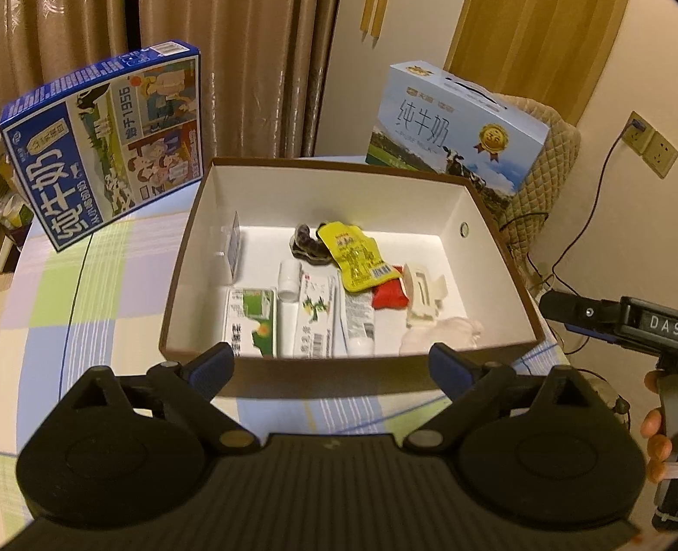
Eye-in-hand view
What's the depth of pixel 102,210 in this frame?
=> Around 37.1cm
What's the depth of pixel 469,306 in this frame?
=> Around 40.9cm
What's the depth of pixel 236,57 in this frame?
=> Around 106.4cm
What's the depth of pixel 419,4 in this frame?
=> Around 50.4cm
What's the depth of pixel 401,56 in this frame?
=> Around 63.4cm
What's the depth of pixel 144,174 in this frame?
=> Around 39.2cm
